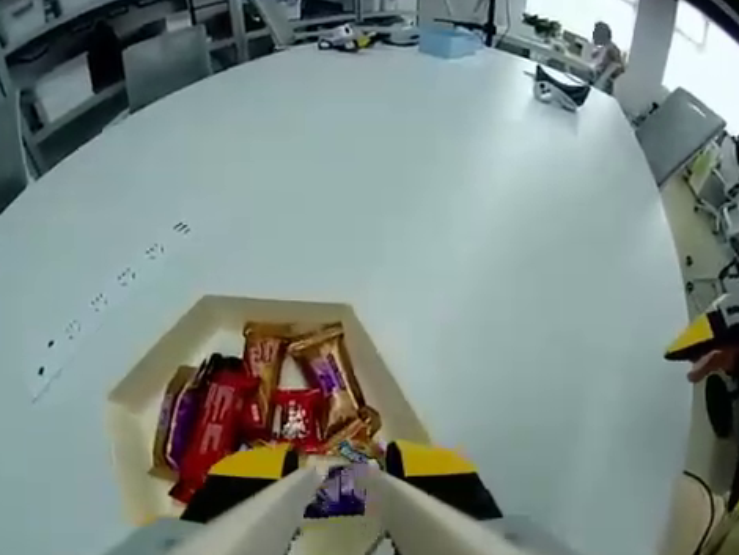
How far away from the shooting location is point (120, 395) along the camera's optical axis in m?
0.173

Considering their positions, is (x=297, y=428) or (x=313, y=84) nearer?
(x=297, y=428)

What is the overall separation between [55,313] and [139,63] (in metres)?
1.571

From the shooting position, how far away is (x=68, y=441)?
0.532ft

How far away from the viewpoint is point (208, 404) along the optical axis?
0.578ft

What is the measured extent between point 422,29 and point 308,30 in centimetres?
180.9

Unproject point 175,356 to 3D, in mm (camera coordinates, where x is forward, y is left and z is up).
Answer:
(209, 142, -57)

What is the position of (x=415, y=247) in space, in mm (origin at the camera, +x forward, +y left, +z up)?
(315, -45, 29)

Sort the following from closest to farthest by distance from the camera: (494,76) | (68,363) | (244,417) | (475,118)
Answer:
1. (244,417)
2. (68,363)
3. (475,118)
4. (494,76)

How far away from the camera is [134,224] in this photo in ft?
1.081

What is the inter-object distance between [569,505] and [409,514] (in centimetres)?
20.3

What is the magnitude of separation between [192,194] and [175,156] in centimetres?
13.9

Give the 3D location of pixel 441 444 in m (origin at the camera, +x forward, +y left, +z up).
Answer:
(0.199, -0.050, -0.110)

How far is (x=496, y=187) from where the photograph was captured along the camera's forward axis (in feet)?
1.296

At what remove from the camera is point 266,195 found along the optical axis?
14.18 inches

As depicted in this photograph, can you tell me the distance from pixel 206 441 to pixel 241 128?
0.495 metres

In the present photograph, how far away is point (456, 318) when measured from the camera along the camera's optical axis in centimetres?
26.5

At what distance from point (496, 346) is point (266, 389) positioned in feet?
0.582

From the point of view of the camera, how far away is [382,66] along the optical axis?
76.6 centimetres

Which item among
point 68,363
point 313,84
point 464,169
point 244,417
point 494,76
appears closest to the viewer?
point 244,417

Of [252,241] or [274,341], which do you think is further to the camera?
[252,241]

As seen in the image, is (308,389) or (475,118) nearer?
(308,389)

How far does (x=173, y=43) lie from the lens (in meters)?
1.113
